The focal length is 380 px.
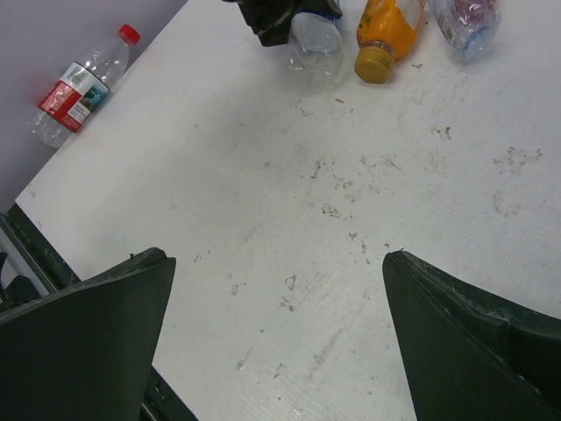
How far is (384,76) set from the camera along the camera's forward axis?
1.338 feet

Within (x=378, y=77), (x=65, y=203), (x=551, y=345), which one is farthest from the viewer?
(x=65, y=203)

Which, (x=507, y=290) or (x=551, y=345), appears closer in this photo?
(x=551, y=345)

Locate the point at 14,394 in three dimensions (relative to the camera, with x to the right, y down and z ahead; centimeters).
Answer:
(-4.4, 3.1, 6.3)

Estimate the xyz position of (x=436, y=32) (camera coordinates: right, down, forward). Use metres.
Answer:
(0.176, -0.201, 0.425)

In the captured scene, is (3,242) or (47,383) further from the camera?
(3,242)

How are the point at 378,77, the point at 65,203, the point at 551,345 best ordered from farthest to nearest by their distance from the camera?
the point at 65,203 → the point at 378,77 → the point at 551,345

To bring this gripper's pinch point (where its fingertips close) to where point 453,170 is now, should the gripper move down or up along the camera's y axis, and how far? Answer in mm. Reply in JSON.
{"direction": "up", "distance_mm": 55}

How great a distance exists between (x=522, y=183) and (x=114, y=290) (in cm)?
33.5

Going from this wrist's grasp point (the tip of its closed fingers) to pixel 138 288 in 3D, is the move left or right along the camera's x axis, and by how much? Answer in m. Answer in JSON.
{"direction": "left", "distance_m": 0.042}

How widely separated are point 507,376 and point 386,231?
0.931 feet

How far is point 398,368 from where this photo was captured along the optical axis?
0.294 meters

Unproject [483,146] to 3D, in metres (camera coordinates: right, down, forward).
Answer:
(0.187, -0.059, 0.346)

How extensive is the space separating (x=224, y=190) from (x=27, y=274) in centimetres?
30.0

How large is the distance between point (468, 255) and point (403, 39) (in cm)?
23.8

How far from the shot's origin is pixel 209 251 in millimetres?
411

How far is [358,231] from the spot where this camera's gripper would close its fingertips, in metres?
0.220

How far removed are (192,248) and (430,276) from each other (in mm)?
344

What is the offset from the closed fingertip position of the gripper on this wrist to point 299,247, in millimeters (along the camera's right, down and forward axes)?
(20, 18, 223)

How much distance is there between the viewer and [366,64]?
403 millimetres

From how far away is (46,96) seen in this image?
0.573m

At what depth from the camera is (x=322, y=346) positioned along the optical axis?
323mm

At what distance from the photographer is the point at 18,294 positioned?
476 mm

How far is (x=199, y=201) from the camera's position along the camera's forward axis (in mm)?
448

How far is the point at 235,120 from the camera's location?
48.4 cm

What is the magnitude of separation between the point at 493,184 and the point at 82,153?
1.812 feet

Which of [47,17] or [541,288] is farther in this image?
[47,17]
